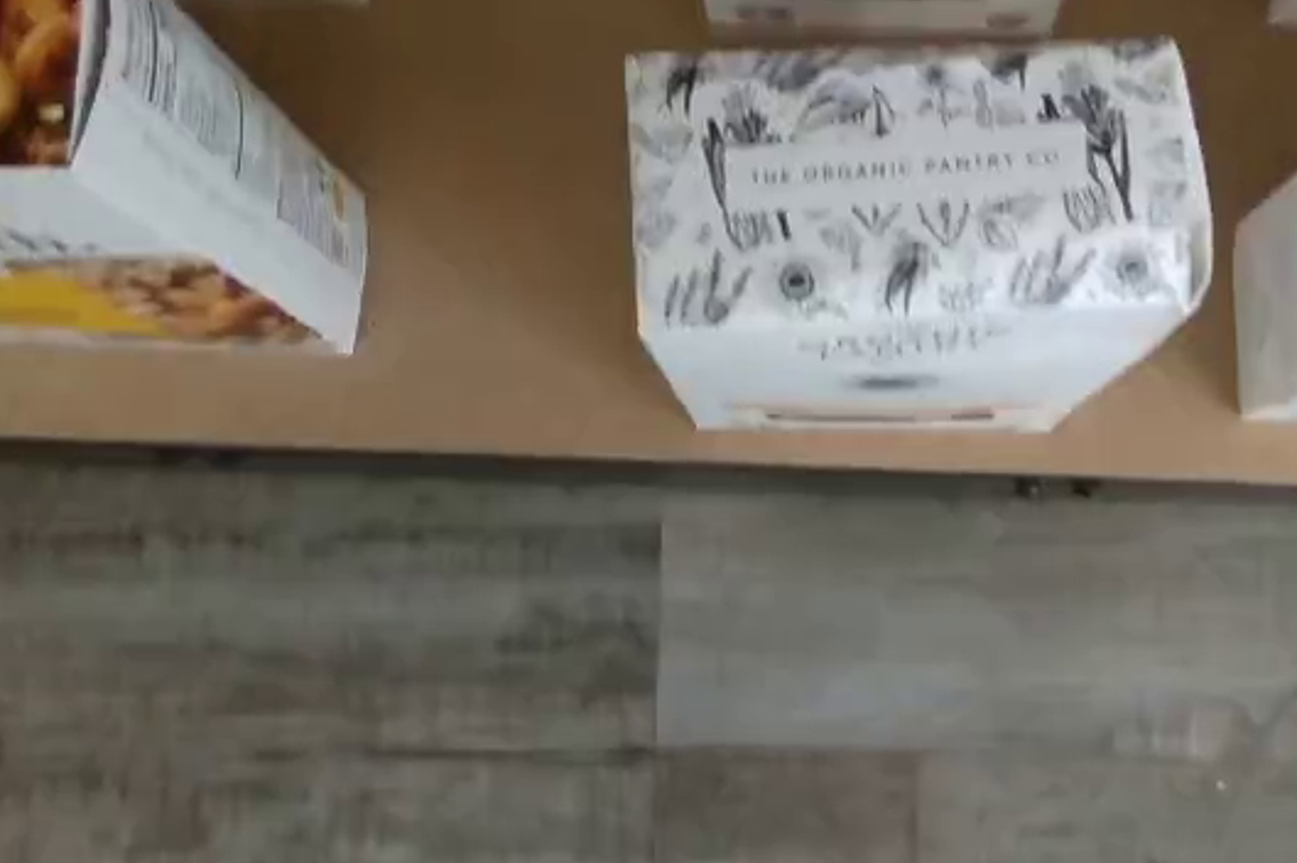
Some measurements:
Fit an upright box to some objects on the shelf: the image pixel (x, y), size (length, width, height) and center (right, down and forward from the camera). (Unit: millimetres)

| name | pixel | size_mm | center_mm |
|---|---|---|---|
| white patterned box | [989, 241] | [122, 65, 193] | [67, -39, 405] |

